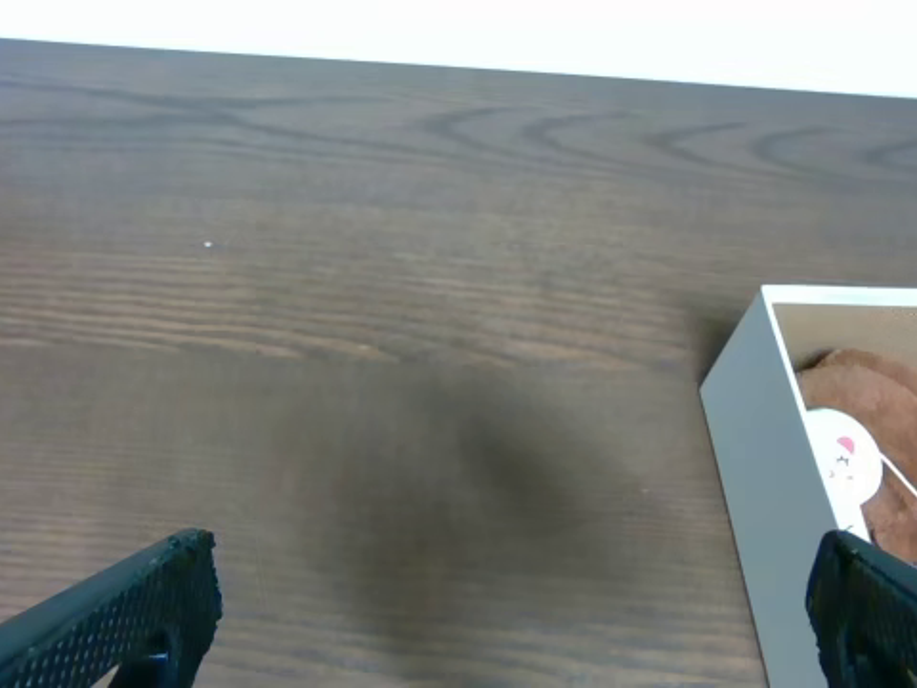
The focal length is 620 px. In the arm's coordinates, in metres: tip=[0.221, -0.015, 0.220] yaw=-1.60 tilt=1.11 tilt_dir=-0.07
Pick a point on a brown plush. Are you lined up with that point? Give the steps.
Brown plush: at (864, 385)
Going straight down, the gripper lands: below the picture
Gap right in the picture ~ 0.189 m
Gap up in the picture ~ 0.139 m
Picture right, in the arm's axes = (cos(yaw), sin(yaw)) = (cos(-1.60), sin(-1.60)) = (-0.029, -1.000)
Picture up, in the arm's axes = (-sin(yaw), cos(yaw)) = (1.000, -0.029)
Move = gap right * picture right + gap up * picture up = 0.189 * (-0.029, -1.000) + 0.139 * (1.000, -0.029) = (0.134, -0.193) m
Goal = tip + move = (0.221, -0.015) + (0.134, -0.193) = (0.355, -0.208) m
Length of the move = sqrt(0.134**2 + (-0.193)**2) = 0.235 m
Lined up (within 0.02 m)? 0.235 >= 0.02, so no
